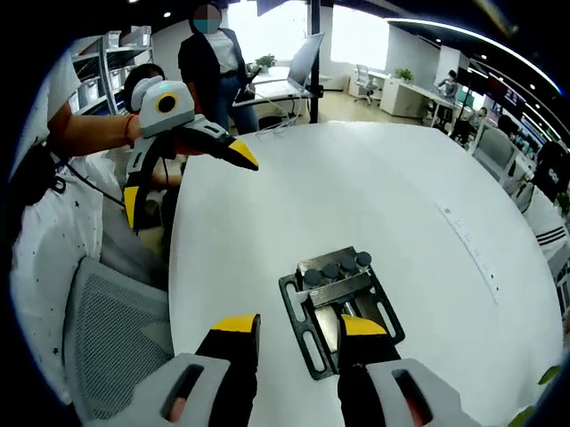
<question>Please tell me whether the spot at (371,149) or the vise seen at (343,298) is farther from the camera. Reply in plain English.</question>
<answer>the spot at (371,149)</answer>
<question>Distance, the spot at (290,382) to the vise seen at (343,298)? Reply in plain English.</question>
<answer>128 millimeters</answer>
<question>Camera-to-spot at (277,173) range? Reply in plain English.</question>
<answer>The depth is 414 millimeters.</answer>
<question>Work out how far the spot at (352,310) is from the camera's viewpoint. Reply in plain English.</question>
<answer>About 198 millimeters.</answer>
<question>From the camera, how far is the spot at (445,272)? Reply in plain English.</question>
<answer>It's about 253 millimeters away.</answer>
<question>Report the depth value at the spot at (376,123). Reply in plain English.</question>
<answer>642 millimeters or so.</answer>
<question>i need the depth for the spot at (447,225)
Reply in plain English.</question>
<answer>Depth: 319 millimeters.</answer>
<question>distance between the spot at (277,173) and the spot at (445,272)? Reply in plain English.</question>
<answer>About 404 millimeters apart.</answer>
